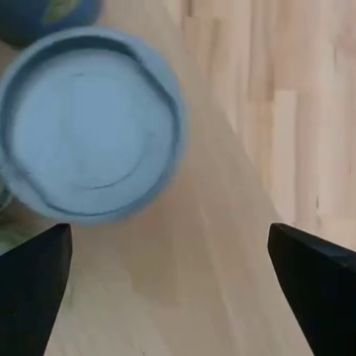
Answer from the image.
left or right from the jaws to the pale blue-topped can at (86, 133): left
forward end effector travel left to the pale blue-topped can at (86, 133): 0.8 cm
